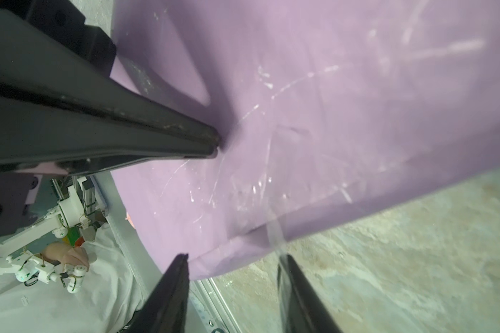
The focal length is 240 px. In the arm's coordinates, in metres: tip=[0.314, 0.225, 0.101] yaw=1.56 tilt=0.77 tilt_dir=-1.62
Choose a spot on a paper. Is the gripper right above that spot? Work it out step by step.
Paper: at (354, 65)
Where the gripper would land: (246, 253)
Offset right in the picture ≈ 0.030 m
Offset up in the picture ≈ 0.076 m
Picture right, in the arm's axes = (cos(yaw), sin(yaw)) = (cos(1.56), sin(1.56)) = (0.011, 1.000)
Picture up, in the arm's axes = (-sin(yaw), cos(yaw)) = (-1.000, 0.011)
Move = offset right × picture right + offset up × picture up = 0.030 × (0.011, 1.000) + 0.076 × (-1.000, 0.011) = (-0.076, 0.031) m
New position = tip + move = (0.314, 0.225) + (-0.076, 0.031) = (0.238, 0.256) m
Distance to move = √((-0.076)² + 0.031²) = 0.082 m
Lined up (within 0.02 m)? 0.082 ≥ 0.02, so no
